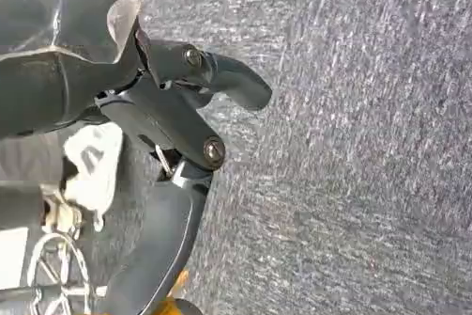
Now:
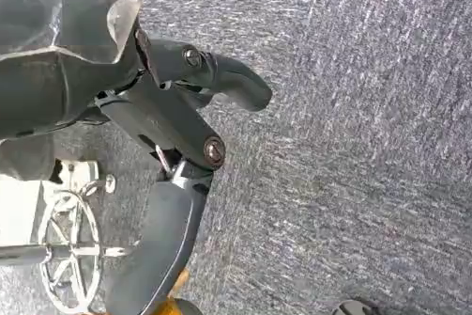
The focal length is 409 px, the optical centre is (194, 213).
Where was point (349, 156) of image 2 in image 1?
[326, 192]
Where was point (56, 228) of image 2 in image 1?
[46, 267]
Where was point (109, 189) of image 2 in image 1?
[97, 228]
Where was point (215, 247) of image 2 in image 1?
[203, 283]
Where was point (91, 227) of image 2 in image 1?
[80, 265]
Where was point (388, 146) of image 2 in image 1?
[361, 182]
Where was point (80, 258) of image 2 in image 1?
[70, 297]
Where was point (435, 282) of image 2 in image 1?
[414, 312]
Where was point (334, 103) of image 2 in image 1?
[309, 143]
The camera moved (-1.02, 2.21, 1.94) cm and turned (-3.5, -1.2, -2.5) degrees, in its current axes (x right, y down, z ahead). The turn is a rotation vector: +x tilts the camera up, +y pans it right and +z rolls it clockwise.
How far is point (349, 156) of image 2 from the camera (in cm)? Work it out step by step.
Match in image 1: (326, 192)
Lens distortion: small
With the camera's turn undone = (326, 192) rotated by (3.5, 1.2, 2.5) degrees = (338, 173)
Disparity in y = 173 - 156 = 17 px
Pixels from centre = 173 - 213 = -40 px
Depth = (focal length · move down - pixels from centre · move ahead) / disparity = (409 · 2.21 - (-40) · 1.94) / 17 = (903.89 - (-77.6)) / 17 = 981.49 / 17 = 57.7 cm
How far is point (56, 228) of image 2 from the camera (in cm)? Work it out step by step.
Match in image 1: (46, 267)
Lens distortion: small
With the camera's turn undone = (46, 267) rotated by (3.5, 1.2, 2.5) degrees = (55, 235)
Disparity in y = 235 - 228 = 7 px, too small to triangulate
Estimated depth ≈ 105.6 cm
